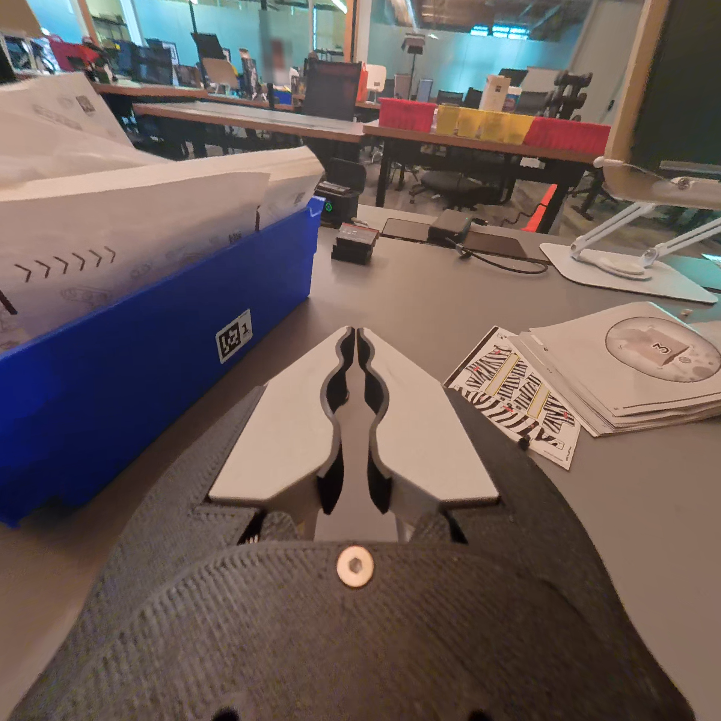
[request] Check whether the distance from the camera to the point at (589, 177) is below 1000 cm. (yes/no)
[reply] Yes
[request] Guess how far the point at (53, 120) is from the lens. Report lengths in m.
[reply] That's 0.248 m.
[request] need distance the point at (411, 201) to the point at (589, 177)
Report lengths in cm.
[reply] Close to 337.8 cm.
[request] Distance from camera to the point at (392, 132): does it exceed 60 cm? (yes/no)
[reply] Yes
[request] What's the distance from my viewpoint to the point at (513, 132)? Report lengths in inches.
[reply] Roughly 54.0 in.
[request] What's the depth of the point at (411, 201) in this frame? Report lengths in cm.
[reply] It's 343.7 cm away.
